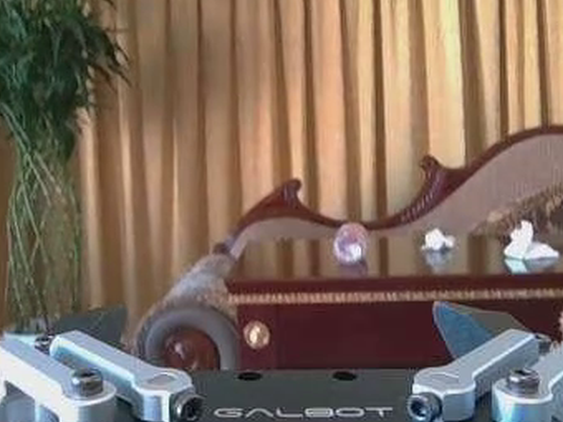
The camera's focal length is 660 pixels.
Of point <37, 196> and point <153, 17>, the one farther from the camera is point <153, 17>.
Point <239, 0> lies at roughly 10.5 ft from the camera.
The depth of point <535, 52> exceeds that of point <78, 55> by 2.3 ft.
The depth of point <28, 268> is 8.5 ft.
